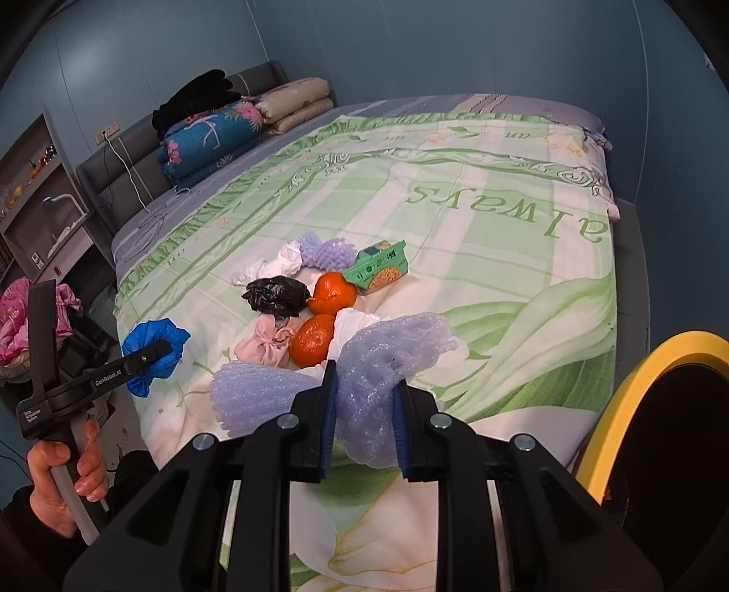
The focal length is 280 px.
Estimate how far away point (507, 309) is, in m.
0.261
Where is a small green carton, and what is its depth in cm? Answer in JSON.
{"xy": [381, 264], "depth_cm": 30.6}
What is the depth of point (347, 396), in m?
0.110
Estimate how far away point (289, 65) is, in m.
1.707
